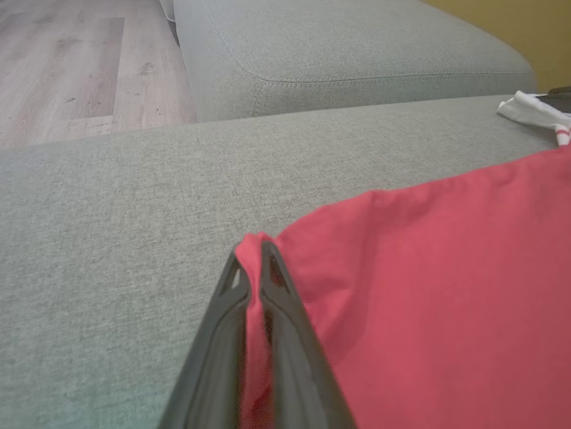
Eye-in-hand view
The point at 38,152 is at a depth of 183 millimeters.
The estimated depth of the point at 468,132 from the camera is 230 millimeters.
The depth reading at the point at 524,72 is 519 millimeters.
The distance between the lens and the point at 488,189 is 173 millimeters.
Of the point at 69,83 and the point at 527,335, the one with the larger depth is the point at 69,83.
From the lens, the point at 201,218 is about 139 millimeters away.
